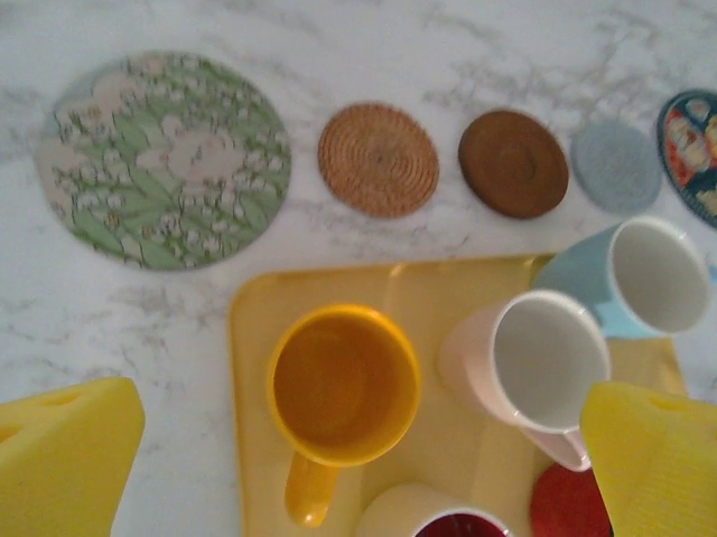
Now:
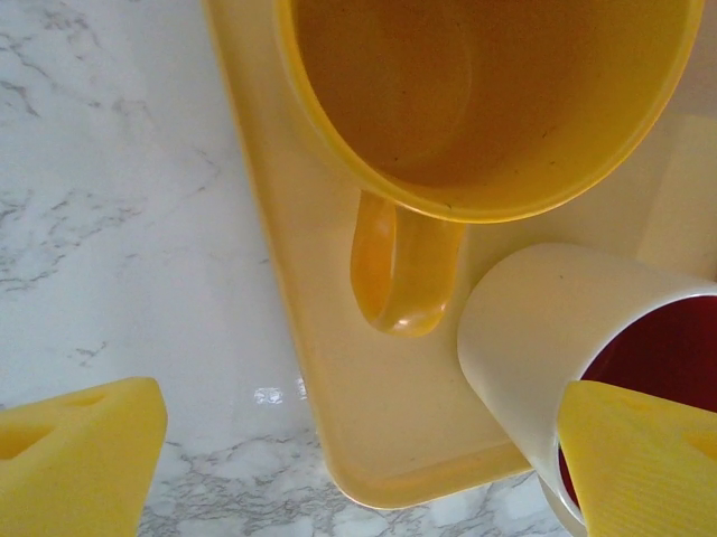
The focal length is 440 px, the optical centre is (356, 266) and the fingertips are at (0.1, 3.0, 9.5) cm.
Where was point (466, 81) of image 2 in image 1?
[359, 387]
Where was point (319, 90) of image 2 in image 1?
[278, 396]
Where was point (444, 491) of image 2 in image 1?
out of view
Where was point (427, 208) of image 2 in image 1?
[318, 459]
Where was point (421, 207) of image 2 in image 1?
[316, 459]
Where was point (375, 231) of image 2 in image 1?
[301, 470]
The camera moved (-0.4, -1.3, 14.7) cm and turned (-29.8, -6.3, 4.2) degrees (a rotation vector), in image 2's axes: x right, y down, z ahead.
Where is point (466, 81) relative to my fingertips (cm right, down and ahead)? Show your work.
In image 1: (359, 387)
Lens distortion: small
Corrected for the turn = (359, 387) rotated by (29.8, 6.3, -4.2) degrees = (409, 150)
Disparity in y = 150 - 81 = 69 px
Pixels from centre = 150 - 266 = -116 px
Depth = (focal length × move down - pixels from centre × move ahead) / disparity = (440 × (-1.3) - (-116) × 14.7) / 69 = (-572 - (-1705.2)) / 69 = 1133.2 / 69 = 16.4 cm
Right of the camera = (x - centre x) × depth / focal length = (466 - 356) × 16.4 / 440 = 4.1 cm
Down from the camera = (y - centre y) × depth / focal length = (81 - 266) × 16.4 / 440 = -6.9 cm
Offset = (right, down, depth) - fingertips = (4.1, -6.9, 16.4) - (0.1, 3.0, 9.5) = (4.0, -9.9, 6.9) cm
Between the fingers? no
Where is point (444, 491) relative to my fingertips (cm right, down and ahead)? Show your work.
In image 1: out of view, so can't triangulate
Depth by eye ≈ 20.9 cm
Right of the camera = (x - centre x) × depth / focal length = (444 - 356) × 20.9 / 440 = 4.2 cm
Down from the camera = (y - centre y) × depth / focal length = (491 - 266) × 20.9 / 440 = 10.7 cm
Offset = (right, down, depth) - fingertips = (4.2, 10.7, 20.9) - (0.1, 3.0, 9.5) = (4.1, 7.7, 11.4) cm
Between the fingers? no
